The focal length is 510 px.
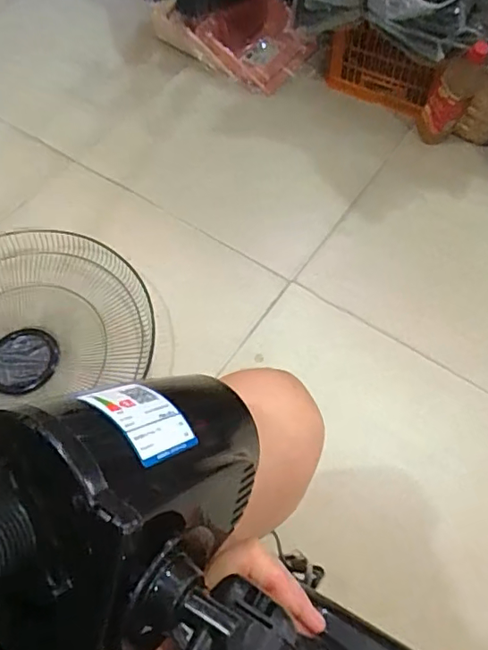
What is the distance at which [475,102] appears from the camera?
1.055 m

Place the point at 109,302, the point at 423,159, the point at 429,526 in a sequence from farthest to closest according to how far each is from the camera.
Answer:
the point at 423,159
the point at 109,302
the point at 429,526

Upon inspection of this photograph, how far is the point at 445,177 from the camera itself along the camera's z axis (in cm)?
109.5

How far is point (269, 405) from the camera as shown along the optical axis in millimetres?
422

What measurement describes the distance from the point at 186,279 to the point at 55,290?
256 millimetres

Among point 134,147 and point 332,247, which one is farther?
point 134,147

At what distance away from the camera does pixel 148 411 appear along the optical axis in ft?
0.902

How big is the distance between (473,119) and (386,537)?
2.959 ft

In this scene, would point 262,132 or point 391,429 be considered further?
point 262,132

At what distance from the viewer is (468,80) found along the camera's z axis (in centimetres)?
99.1

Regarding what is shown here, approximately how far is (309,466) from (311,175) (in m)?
0.938

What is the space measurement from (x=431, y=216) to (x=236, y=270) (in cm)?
42.5

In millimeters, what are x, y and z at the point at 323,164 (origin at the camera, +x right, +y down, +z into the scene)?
(196, -395, 1224)

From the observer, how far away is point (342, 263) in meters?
1.033

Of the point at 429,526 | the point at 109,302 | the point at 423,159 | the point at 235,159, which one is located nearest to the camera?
the point at 429,526

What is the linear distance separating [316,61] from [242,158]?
1.204 ft

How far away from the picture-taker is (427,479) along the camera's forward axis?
2.719 ft

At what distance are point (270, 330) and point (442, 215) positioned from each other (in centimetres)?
45.1

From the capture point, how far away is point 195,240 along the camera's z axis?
1.133m

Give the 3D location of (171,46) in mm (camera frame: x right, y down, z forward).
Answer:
(-192, -736, 1330)

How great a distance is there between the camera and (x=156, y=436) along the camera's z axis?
26.5 cm

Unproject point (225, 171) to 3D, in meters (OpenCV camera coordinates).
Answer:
(-0.045, -0.381, 1.253)

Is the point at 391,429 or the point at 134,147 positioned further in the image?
the point at 134,147
